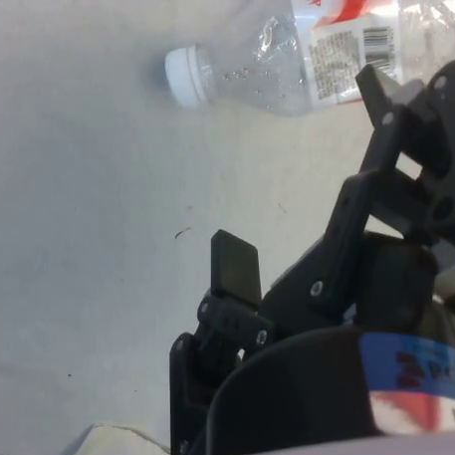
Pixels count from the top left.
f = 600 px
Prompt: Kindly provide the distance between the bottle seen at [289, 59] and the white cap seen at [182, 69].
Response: 6.0 cm

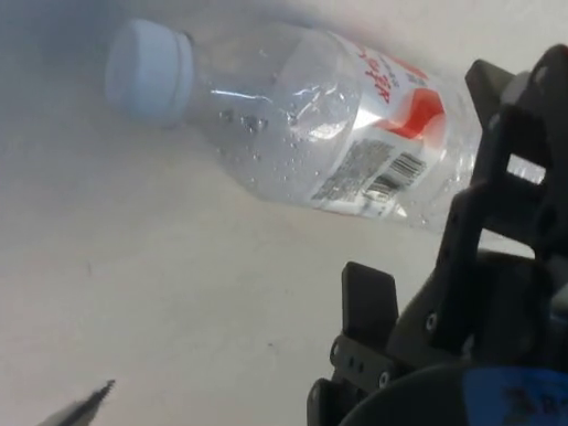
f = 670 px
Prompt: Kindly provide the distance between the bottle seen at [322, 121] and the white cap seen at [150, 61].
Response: 6.0 cm

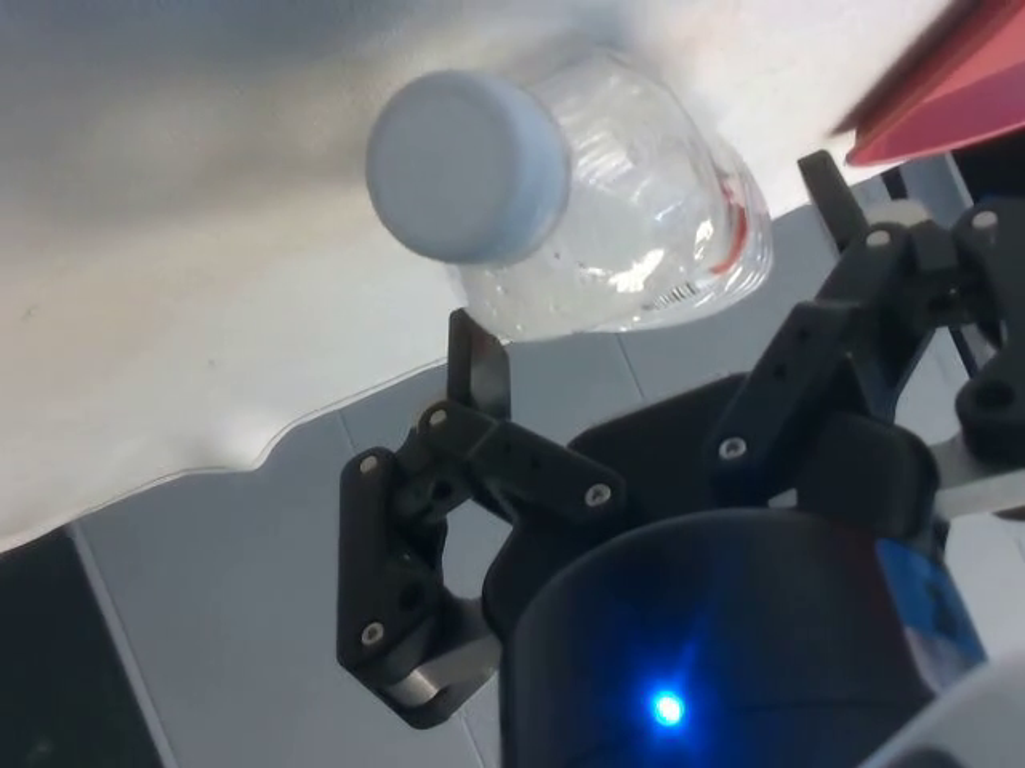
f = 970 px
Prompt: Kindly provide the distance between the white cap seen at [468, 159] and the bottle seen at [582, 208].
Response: 3.6 cm

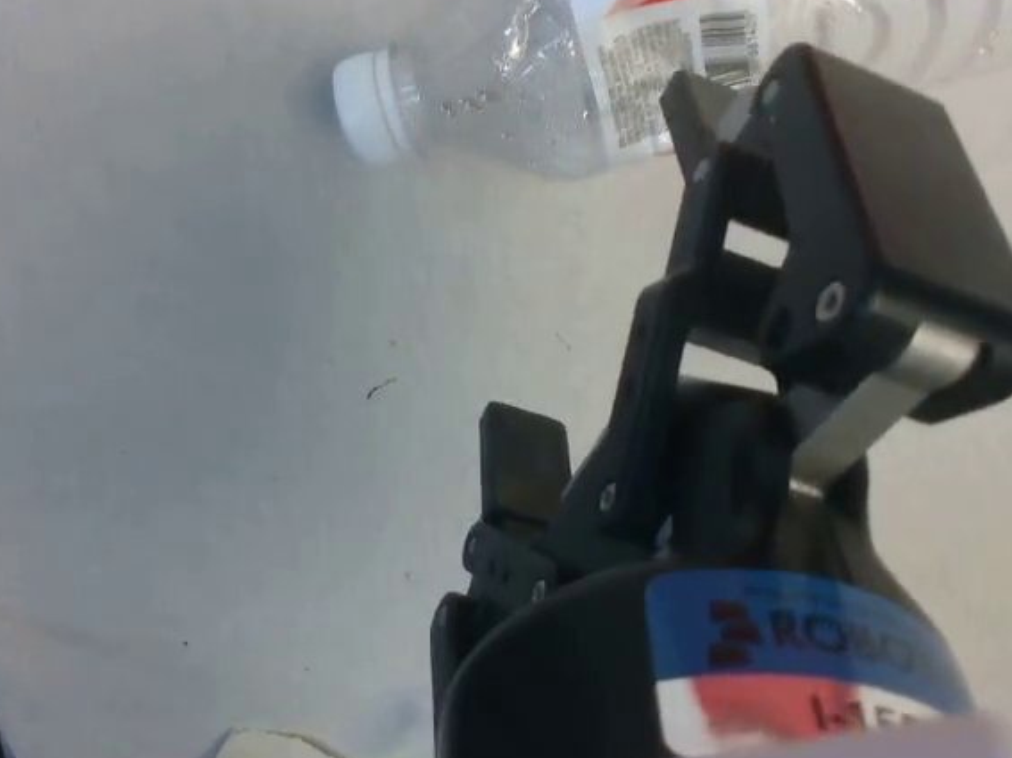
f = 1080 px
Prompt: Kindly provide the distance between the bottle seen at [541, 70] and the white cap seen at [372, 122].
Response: 5.4 cm

